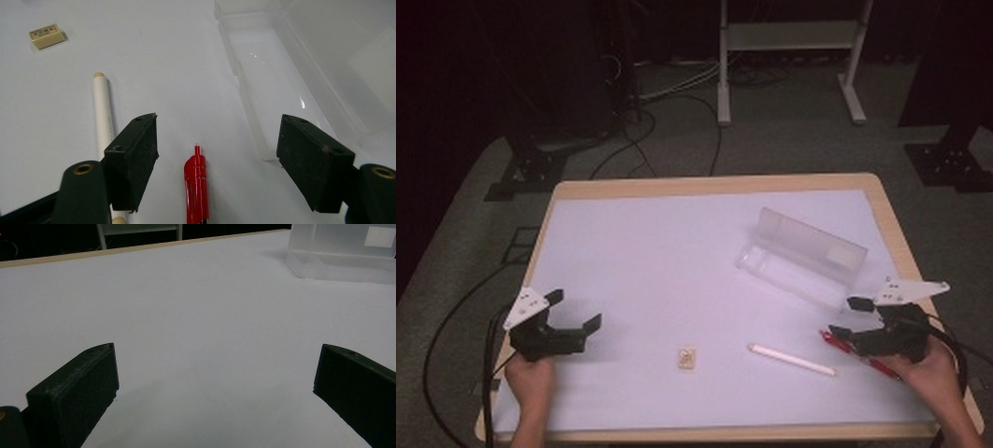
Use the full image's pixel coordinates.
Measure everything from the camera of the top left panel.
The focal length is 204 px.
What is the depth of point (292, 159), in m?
0.088
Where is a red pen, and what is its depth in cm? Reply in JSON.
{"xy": [196, 186], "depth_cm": 13.7}
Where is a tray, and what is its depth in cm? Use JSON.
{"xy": [261, 60], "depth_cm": 22.1}
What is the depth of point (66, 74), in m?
0.217
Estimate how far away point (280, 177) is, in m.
0.148
